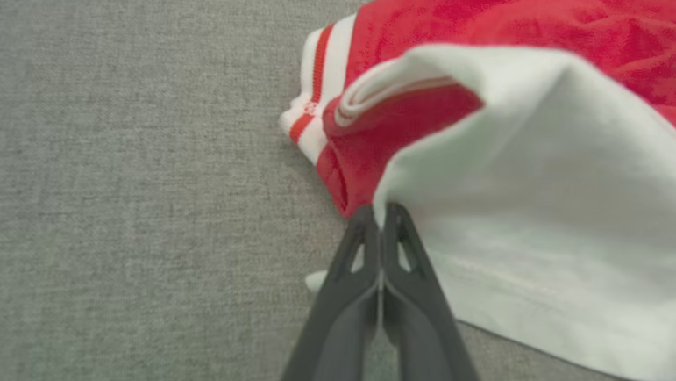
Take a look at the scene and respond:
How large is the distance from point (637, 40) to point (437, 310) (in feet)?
0.44

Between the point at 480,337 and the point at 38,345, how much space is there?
0.11 m

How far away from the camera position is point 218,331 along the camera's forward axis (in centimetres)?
10.9

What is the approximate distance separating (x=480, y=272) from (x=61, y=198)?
11.9 centimetres

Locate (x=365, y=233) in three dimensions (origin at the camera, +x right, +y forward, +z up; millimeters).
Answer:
(6, 93, -9)

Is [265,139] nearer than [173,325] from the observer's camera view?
No

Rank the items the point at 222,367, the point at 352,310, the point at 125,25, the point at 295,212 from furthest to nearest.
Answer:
the point at 125,25 > the point at 295,212 > the point at 222,367 > the point at 352,310

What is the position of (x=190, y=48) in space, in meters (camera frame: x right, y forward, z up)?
(-0.053, 0.158, 0.051)

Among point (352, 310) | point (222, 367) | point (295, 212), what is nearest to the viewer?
point (352, 310)

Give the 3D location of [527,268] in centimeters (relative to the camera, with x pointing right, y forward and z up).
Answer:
(5.5, 12.0, -2.3)

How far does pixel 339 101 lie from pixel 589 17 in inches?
4.34

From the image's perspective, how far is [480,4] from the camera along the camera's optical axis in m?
0.15

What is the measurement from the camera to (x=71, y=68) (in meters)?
0.15

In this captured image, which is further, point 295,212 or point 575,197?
point 295,212

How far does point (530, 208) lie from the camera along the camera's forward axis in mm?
110

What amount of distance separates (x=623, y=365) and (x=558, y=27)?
112 millimetres

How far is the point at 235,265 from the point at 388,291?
54 mm

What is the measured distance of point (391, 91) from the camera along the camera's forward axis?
0.10 m

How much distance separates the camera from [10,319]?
0.10 m

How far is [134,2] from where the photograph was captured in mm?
169

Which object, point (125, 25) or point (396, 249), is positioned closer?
point (396, 249)

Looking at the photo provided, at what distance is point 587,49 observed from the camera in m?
0.14

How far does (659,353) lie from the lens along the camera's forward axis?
0.385 feet
